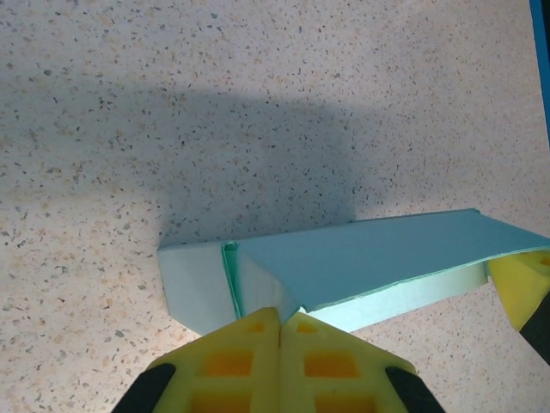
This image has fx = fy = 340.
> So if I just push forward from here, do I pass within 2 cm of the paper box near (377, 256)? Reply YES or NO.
NO
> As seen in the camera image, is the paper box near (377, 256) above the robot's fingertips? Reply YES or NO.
YES.
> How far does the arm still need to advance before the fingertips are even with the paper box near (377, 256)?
Looks like 0.04 m.
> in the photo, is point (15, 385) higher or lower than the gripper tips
In the photo, point (15, 385) appears lower than the gripper tips.
